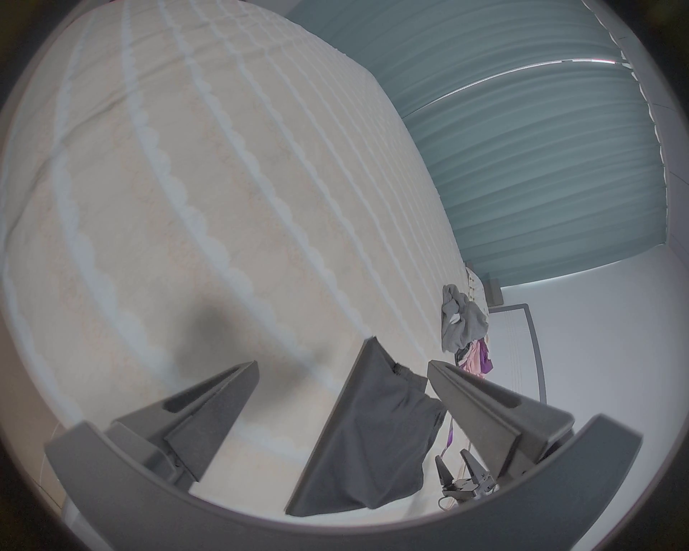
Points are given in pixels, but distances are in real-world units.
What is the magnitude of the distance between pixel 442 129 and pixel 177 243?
5.259ft

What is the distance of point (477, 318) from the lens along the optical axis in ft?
1.593

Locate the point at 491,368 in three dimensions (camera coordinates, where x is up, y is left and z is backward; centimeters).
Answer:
(-37.2, -59.3, -57.8)

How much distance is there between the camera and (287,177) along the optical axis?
182 millimetres

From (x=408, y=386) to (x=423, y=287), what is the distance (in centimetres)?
23.3

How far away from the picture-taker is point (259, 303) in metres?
0.139

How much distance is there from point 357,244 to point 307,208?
3.40 inches

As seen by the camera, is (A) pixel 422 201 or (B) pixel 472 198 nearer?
(A) pixel 422 201

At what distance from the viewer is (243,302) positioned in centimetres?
12.9

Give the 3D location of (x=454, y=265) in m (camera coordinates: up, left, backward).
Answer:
(0.051, -0.561, -0.858)

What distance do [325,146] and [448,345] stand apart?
533mm

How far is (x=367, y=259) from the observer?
0.261 meters

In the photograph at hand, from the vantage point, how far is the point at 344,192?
25.2cm

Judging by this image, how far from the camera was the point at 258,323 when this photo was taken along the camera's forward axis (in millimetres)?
135

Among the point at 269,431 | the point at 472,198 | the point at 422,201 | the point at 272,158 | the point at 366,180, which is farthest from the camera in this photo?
the point at 472,198

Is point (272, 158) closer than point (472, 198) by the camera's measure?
Yes

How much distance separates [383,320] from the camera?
264mm

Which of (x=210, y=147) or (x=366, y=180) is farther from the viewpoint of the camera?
(x=366, y=180)

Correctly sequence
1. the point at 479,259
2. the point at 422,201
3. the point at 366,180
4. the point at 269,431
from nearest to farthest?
the point at 269,431
the point at 366,180
the point at 422,201
the point at 479,259

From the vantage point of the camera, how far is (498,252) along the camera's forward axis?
1340 mm

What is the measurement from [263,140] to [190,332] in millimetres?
195

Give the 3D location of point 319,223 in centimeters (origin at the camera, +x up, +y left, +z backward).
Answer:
(5.9, 2.7, -20.5)

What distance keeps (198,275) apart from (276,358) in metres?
0.087
